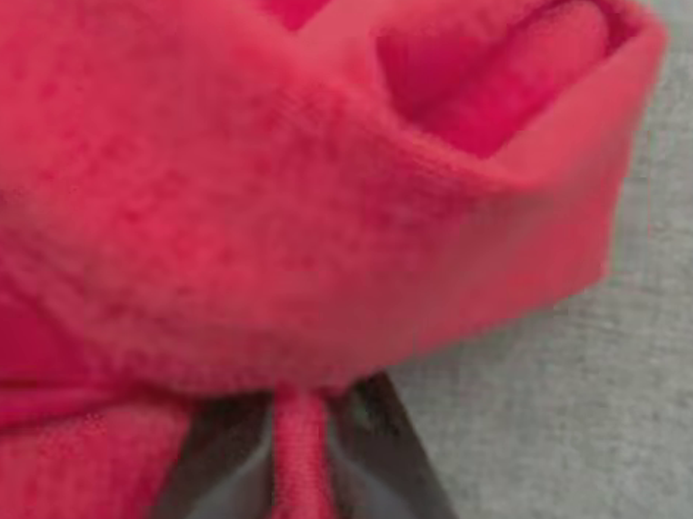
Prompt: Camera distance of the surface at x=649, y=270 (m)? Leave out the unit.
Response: 0.099

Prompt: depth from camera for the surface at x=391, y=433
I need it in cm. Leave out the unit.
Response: 8.5

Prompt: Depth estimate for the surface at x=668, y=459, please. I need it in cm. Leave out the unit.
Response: 8.8

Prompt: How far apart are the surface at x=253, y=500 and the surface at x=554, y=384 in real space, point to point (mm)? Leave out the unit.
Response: 40

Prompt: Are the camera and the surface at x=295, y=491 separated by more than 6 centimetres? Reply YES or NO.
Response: YES

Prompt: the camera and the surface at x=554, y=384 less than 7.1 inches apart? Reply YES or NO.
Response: YES

